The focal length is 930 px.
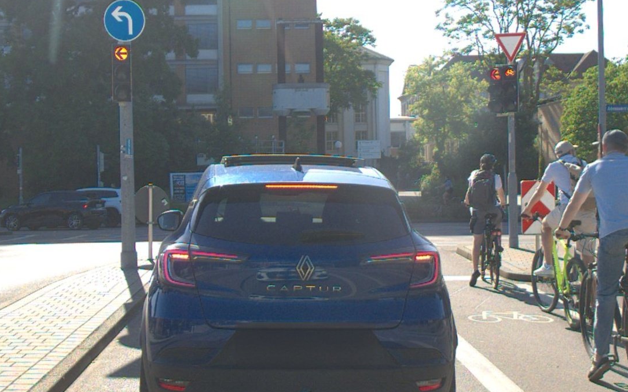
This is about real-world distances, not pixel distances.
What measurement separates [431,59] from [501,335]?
64.7 meters

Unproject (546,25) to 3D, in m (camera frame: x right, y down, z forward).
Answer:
(16.33, -11.45, 65.89)

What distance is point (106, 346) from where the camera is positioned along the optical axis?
26.0 ft

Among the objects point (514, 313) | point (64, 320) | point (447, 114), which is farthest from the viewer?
point (447, 114)

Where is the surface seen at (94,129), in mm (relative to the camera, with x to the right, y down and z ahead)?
(-12033, -3457, 50764)

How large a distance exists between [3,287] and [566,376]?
8.28 meters

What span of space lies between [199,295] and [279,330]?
0.45m

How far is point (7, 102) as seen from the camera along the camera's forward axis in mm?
48937

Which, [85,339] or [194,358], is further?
[85,339]

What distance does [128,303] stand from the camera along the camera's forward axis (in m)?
10.1

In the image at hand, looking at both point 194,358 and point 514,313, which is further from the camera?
point 514,313

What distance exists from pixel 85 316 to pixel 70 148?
42.9m

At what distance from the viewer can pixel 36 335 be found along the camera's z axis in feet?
26.4

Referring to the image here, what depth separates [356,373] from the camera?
4.86 meters

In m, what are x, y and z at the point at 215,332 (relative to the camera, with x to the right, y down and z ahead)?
(-0.51, 0.67, 4.82)

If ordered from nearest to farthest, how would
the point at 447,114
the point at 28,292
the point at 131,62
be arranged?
the point at 28,292 → the point at 131,62 → the point at 447,114

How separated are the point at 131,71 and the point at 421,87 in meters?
32.7

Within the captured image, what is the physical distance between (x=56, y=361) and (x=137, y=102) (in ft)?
154

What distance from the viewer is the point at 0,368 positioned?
262 inches

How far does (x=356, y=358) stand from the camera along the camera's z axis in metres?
4.83

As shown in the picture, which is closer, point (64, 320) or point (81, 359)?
point (81, 359)

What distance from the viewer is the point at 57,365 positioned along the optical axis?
6824 millimetres

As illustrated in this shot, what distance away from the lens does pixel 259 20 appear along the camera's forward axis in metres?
79.3
